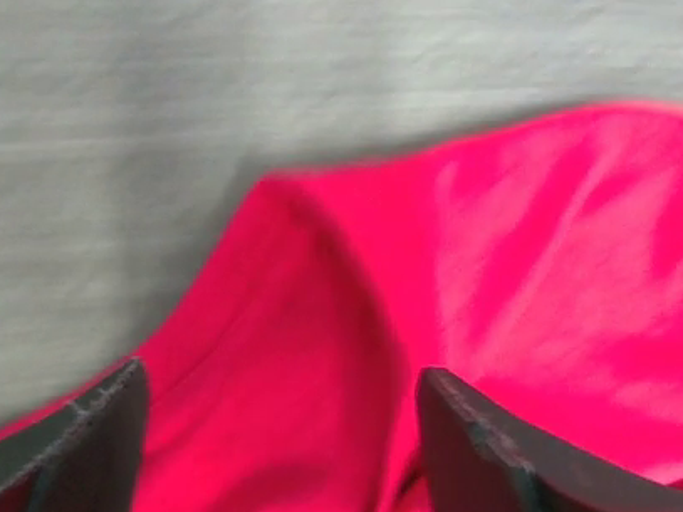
Quick one: depth of point x=351, y=69?
16.1 centimetres, roughly.
What's the distance from my viewpoint to point x=257, y=499?
Around 16.5 centimetres.
What's the distance to point x=259, y=276 from the camera position?
15.9 centimetres.
Tell me the distance between point x=457, y=130 and point x=212, y=360.
Just about 8.5 centimetres.
